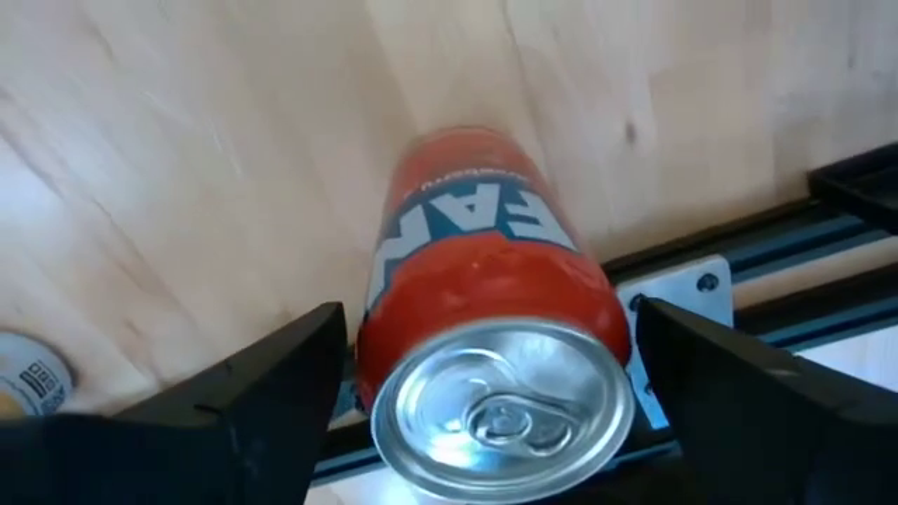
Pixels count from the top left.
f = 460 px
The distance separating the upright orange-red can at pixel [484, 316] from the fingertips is 3.1cm.
